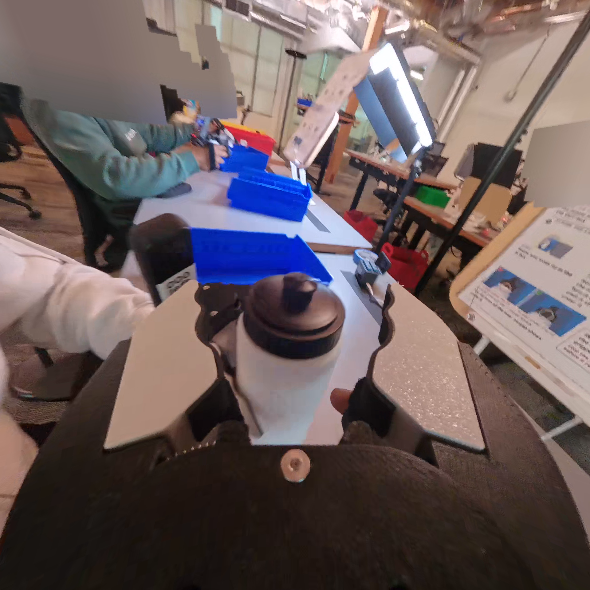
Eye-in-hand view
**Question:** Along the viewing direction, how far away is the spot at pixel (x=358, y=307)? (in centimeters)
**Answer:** about 64.5 cm

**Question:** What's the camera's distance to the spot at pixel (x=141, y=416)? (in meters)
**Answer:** about 0.062 m

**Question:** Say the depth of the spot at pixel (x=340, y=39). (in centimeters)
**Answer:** about 498.9 cm

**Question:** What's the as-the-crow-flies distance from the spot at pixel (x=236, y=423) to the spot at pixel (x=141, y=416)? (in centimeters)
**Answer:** about 2.4 cm

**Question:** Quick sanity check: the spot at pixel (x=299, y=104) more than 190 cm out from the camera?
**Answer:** yes

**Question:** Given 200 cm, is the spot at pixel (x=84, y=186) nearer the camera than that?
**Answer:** yes

